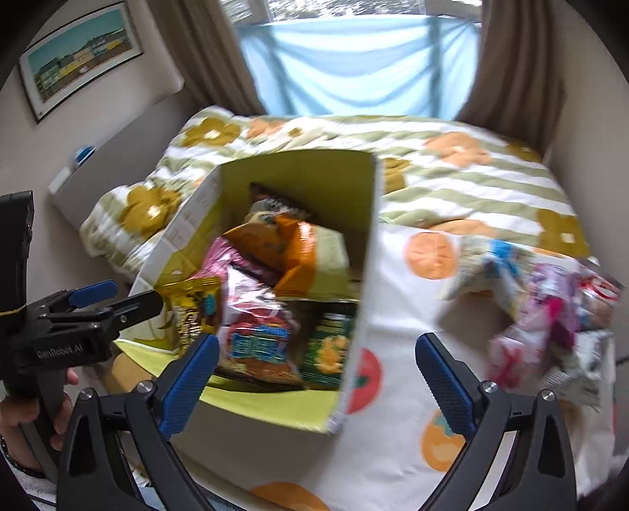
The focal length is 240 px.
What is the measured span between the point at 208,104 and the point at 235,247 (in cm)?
139.5

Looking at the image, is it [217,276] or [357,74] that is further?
[357,74]

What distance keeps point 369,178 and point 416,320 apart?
0.611ft

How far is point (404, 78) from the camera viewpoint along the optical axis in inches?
36.31

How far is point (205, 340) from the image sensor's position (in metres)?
0.10

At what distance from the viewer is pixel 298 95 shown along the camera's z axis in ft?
3.85

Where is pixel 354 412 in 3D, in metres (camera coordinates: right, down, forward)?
(0.043, 0.154, 0.220)

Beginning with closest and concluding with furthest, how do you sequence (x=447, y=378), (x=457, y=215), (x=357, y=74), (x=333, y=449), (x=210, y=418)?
1. (x=447, y=378)
2. (x=333, y=449)
3. (x=210, y=418)
4. (x=457, y=215)
5. (x=357, y=74)

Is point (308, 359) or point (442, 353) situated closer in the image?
point (442, 353)

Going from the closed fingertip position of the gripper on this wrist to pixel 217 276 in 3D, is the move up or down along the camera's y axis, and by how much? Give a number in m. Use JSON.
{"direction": "up", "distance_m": 0.027}

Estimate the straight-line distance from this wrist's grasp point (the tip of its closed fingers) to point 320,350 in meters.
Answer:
0.12

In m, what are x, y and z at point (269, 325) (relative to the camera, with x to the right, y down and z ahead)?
(-0.041, 0.053, 0.214)

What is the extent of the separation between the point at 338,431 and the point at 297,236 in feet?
0.72

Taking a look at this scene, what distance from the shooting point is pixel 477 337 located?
23.0cm

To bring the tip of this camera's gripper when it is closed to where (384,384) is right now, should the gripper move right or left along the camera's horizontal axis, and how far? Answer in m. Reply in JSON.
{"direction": "right", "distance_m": 0.076}

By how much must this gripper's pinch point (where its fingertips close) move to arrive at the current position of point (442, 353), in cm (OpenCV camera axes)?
(5.4, 0.1, -4.1)

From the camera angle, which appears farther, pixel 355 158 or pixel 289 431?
pixel 355 158

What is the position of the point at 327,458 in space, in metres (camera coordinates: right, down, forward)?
(0.015, 0.201, 0.194)

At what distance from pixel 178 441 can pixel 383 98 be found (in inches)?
61.63

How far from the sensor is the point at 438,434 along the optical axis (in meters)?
0.18

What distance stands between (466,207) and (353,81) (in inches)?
39.19

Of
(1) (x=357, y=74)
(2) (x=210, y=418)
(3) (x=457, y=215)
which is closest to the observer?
(2) (x=210, y=418)

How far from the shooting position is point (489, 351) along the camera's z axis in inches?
8.52

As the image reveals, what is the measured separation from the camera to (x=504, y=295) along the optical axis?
0.20 m

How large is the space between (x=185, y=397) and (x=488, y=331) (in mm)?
307

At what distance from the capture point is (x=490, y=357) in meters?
0.21

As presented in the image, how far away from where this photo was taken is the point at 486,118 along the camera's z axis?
795mm
